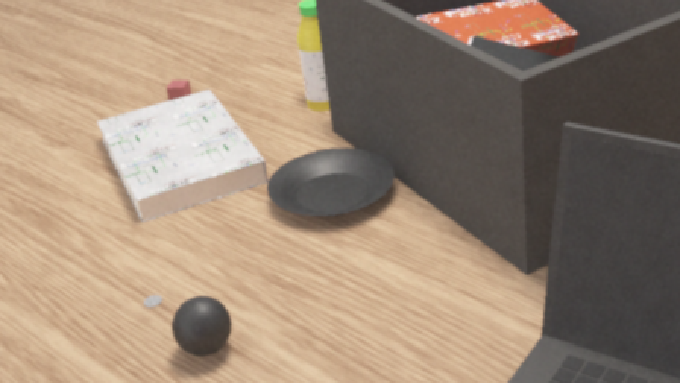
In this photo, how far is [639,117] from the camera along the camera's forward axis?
1006 millimetres

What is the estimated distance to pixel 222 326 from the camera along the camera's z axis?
0.948m

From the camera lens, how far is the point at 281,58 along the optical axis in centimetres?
154.2

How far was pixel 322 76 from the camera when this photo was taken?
4.423 feet

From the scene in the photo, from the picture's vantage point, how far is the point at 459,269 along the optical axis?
1.040 m

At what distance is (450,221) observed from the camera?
1.116 metres
